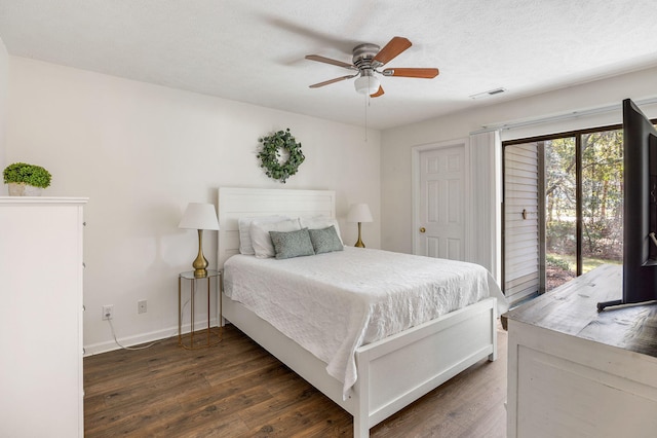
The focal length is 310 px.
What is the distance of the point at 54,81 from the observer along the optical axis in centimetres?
258

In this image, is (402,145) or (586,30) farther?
(402,145)

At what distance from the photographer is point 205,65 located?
2.62 m

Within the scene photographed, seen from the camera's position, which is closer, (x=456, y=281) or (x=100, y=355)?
(x=456, y=281)

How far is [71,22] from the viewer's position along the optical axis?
6.64 feet

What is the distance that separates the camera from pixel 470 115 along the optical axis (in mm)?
3859

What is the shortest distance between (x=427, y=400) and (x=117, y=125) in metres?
3.37

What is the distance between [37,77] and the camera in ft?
8.26

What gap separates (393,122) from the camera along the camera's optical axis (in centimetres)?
450

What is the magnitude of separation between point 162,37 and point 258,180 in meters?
1.73

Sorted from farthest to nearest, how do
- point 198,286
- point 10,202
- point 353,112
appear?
point 353,112 > point 198,286 > point 10,202

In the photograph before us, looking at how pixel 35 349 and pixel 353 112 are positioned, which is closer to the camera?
pixel 35 349

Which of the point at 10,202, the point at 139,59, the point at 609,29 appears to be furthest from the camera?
the point at 139,59

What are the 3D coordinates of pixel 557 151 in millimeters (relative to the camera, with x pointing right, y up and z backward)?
(2468, 723, -3381)

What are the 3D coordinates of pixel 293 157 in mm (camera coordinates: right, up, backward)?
(-434, 749, -3855)

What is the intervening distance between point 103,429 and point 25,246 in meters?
1.13

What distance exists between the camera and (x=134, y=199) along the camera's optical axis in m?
2.93

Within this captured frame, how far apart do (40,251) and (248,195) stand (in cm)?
209

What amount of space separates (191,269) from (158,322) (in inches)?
22.4

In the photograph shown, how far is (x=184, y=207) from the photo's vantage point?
10.5 ft

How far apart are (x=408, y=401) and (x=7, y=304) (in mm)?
2161

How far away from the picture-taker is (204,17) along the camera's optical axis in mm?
1977

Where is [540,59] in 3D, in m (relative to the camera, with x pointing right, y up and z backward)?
(1.68, 1.27, -2.50)
